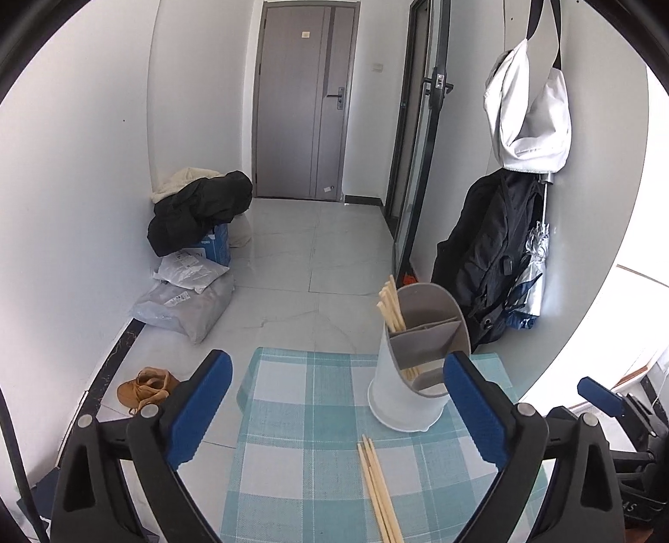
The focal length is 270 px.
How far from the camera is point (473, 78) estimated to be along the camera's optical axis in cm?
67.8

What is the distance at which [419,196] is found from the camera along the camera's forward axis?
0.955 m

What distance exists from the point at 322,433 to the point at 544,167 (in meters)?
0.590

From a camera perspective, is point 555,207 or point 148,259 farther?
point 148,259

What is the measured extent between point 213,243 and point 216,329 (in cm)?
41.2

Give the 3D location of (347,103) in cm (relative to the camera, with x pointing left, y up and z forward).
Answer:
(-11.3, 148.7, 200.8)

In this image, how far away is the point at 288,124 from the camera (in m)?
2.124

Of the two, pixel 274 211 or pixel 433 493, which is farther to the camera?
pixel 274 211

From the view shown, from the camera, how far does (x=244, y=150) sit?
7.164ft

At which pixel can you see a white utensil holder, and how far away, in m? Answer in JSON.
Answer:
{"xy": [406, 394], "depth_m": 0.264}

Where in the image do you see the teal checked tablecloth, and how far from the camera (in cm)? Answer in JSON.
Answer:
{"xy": [303, 463], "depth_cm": 26.7}

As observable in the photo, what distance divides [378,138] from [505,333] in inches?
82.87

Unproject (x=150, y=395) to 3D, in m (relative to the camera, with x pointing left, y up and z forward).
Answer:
(0.562, -0.369, 0.602)

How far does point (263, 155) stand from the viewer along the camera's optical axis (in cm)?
228.2

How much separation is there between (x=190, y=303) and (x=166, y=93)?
3.316ft

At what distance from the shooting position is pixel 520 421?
0.057m

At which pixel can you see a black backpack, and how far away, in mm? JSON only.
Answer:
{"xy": [488, 265], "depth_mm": 477}

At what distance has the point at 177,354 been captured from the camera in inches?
33.69

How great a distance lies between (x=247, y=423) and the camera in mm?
304

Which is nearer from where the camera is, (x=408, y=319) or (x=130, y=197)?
(x=408, y=319)
